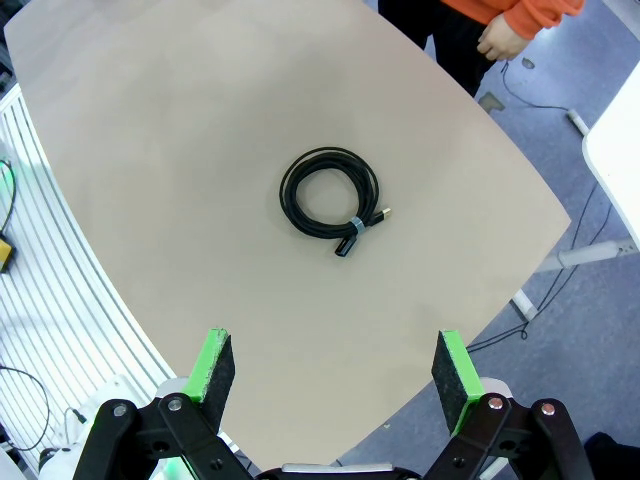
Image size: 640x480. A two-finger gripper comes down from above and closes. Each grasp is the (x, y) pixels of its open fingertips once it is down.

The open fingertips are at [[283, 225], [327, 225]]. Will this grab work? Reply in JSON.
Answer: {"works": false, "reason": "finger_hits_object"}

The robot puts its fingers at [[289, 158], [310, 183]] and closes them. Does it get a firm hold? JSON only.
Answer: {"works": true}

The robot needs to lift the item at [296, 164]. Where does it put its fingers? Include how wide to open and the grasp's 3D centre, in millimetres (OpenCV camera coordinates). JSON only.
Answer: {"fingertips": [[289, 240], [321, 211]], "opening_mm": 57, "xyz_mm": [-21, -30, 468]}

